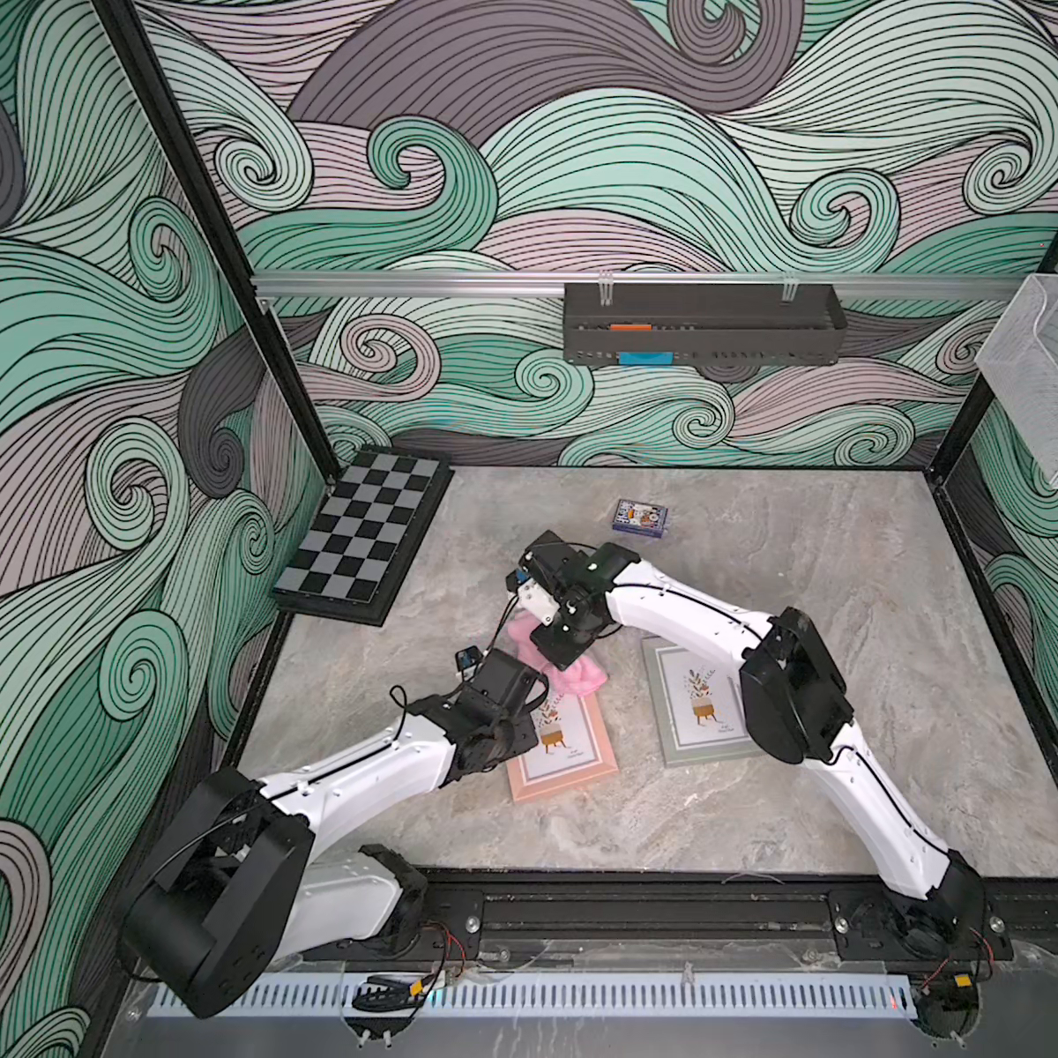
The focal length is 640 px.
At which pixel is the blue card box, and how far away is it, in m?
(631, 517), 1.139 m
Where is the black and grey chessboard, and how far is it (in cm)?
(351, 564), 104.6 cm
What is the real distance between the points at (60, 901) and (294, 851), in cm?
46.1
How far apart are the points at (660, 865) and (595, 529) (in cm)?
55.6
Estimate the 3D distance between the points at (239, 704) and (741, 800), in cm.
75.5
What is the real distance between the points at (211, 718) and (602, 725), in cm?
55.6
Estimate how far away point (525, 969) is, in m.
0.719
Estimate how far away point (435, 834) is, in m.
0.820
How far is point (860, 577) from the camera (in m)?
1.087
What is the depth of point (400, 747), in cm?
56.3
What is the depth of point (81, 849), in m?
0.683
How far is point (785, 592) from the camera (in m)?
1.058
